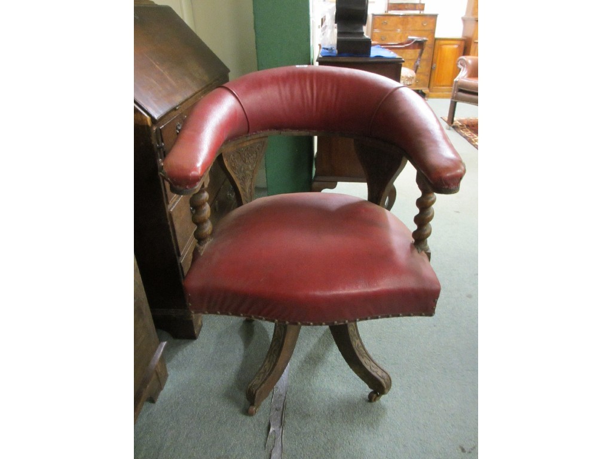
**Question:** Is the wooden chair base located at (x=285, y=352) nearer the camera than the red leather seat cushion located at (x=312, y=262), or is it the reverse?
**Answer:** The red leather seat cushion.

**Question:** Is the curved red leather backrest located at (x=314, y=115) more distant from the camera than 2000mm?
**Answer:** No.

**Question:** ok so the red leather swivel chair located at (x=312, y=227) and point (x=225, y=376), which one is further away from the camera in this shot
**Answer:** Point (x=225, y=376).

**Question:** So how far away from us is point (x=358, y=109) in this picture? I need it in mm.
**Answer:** 1118mm.

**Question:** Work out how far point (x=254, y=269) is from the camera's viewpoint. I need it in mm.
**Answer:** 902mm.

